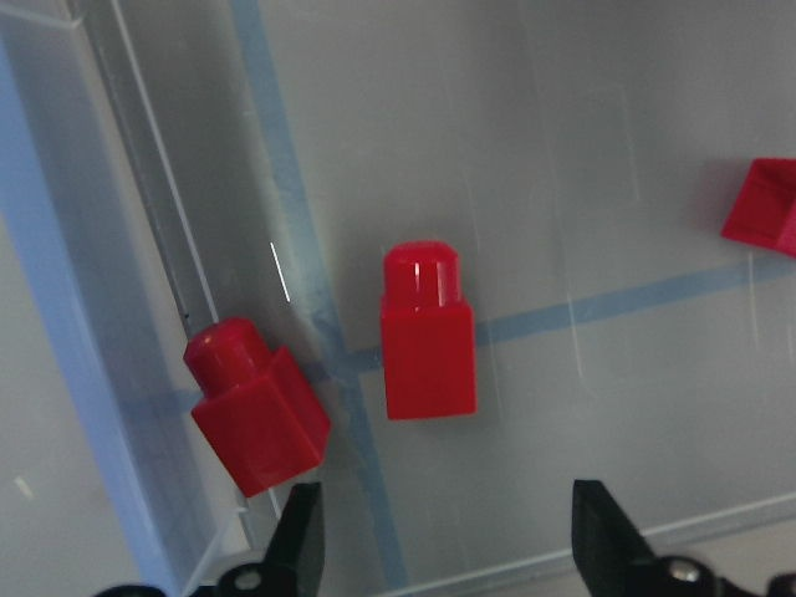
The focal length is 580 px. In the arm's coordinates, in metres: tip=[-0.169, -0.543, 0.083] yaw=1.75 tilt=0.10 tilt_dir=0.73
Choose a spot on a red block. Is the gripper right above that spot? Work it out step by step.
Red block: pixel (261, 417)
Going straight down, the gripper lands at: (423, 403)
Gap right in the image ~ -0.058 m
Gap up in the image ~ 0.012 m (measured parallel to the ground, though from here the point appears below the landing spot)
Image right, in the arm's axes = (cos(yaw), sin(yaw)) = (cos(1.75), sin(1.75)) = (-0.178, 0.984)
Image up, in the arm's axes = (-sin(yaw), cos(yaw)) = (-0.984, -0.178)
Move = gap right * image right + gap up * image up = -0.058 * (-0.178, 0.984) + 0.012 * (-0.984, -0.178) = (-0.001, -0.059) m
Target = tip + move = (-0.169, -0.543) + (-0.001, -0.059) = (-0.170, -0.602) m
Distance to move = sqrt((-0.001)**2 + (-0.059)**2) = 0.059 m
Lined up (within 0.02 m)? 0.059 >= 0.02, so no
